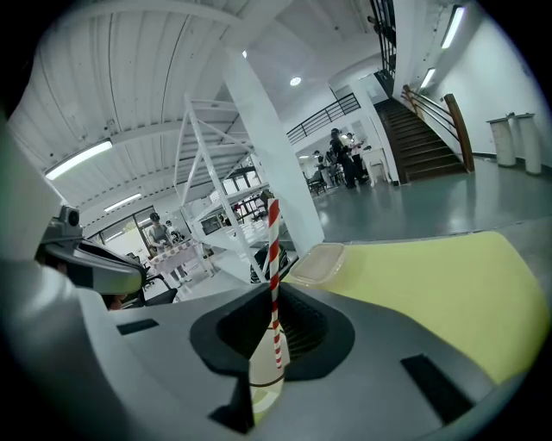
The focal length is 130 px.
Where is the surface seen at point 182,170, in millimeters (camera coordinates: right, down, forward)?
(-1504, -735, 1807)

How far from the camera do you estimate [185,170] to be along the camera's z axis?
184.7 centimetres

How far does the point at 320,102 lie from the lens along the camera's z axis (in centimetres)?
469.9

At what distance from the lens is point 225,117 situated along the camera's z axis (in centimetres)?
115.1

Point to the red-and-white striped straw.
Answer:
[274,257]

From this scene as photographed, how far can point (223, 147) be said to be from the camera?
99.6cm

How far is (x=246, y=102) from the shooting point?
93.4 cm

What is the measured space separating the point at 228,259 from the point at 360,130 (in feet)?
21.29

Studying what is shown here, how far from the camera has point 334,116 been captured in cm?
465.5

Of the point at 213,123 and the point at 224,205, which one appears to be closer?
the point at 224,205

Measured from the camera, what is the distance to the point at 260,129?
988mm

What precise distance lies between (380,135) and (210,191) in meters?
3.37

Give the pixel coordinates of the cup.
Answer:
[261,382]

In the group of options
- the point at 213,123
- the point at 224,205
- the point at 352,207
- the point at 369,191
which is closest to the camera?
the point at 224,205

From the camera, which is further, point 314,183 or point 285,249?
point 314,183

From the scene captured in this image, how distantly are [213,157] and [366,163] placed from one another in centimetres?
296.5

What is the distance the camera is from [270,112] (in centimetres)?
99.6

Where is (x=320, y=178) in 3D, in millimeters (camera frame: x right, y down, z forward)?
(1644, -1338, 4441)

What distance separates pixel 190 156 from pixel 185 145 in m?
0.29
